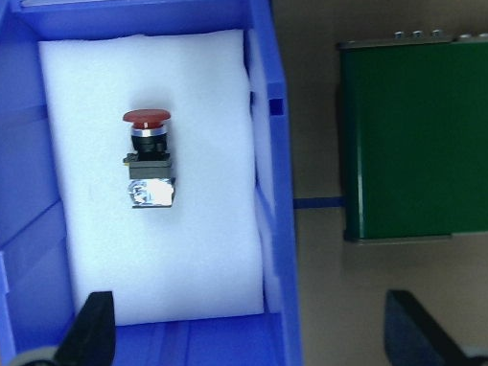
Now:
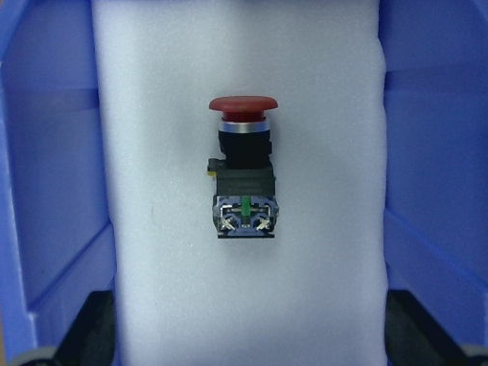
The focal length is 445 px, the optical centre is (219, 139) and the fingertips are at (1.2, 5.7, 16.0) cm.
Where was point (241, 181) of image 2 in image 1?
[146, 169]
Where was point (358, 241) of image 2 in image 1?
[238, 209]
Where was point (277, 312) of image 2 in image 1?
[183, 261]
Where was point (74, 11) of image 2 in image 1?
[25, 53]
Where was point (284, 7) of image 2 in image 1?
[176, 46]
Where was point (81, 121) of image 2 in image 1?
[34, 129]
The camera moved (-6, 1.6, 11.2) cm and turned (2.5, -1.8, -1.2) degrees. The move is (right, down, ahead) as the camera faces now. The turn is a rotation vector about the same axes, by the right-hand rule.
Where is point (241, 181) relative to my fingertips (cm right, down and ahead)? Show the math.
In image 1: (146, 169)
Lens distortion: small
Corrected for the turn = (146, 169) rotated by (-2.5, 1.8, 1.2) degrees = (159, 187)
Disparity in x = 159 - 241 = -82 px
Pixels from centre = 159 - 219 = -60 px
Depth = (focal length * move right - pixels from centre * move ahead) / disparity = (445 * (-6) - (-60) * 11.2) / (-82) = (-2670 - (-672)) / (-82) = -1998 / (-82) = 24.4 cm
Right of the camera = (x - centre x) * depth / focal length = (241 - 219) * 24.4 / 445 = 1.2 cm
Down from the camera = (y - centre y) * depth / focal length = (181 - 139) * 24.4 / 445 = 2.3 cm
Offset = (right, down, depth) - fingertips = (1.2, 2.3, 24.4) - (1.2, 5.7, 16.0) = (0.0, -3.4, 8.4) cm
If I closed now, would that point be between the fingertips? no
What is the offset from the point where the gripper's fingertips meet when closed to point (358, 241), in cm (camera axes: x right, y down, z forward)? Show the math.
In image 1: (238, 209)
Lens distortion: small
Corrected for the turn = (238, 209) rotated by (-2.5, 1.8, 1.2) degrees = (251, 230)
Disparity in x = 251 - 358 = -107 px
Pixels from centre = 251 - 219 = 32 px
Depth = (focal length * move right - pixels from centre * move ahead) / disparity = (445 * (-6) - 32 * 11.2) / (-107) = (-2670 - 358.4) / (-107) = -3028.4 / (-107) = 28.3 cm
Right of the camera = (x - centre x) * depth / focal length = (358 - 219) * 28.3 / 445 = 8.8 cm
Down from the camera = (y - centre y) * depth / focal length = (241 - 139) * 28.3 / 445 = 6.5 cm
Offset = (right, down, depth) - fingertips = (8.8, 6.5, 28.3) - (1.2, 5.7, 16.0) = (7.6, 0.8, 12.3) cm
If I closed now, would that point be between the fingertips? no
